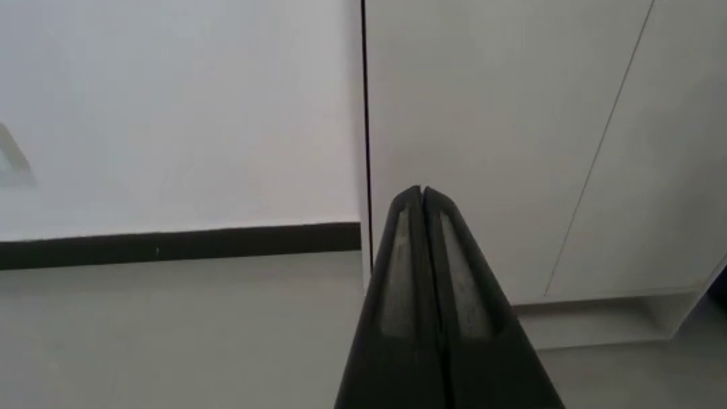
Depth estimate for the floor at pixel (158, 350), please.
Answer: Approx. 24.3 in
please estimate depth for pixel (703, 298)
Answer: Approx. 25.7 in
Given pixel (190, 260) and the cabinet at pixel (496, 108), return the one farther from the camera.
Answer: Pixel (190, 260)
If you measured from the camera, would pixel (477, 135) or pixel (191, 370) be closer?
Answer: Pixel (477, 135)
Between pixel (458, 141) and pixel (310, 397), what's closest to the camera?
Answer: Pixel (458, 141)
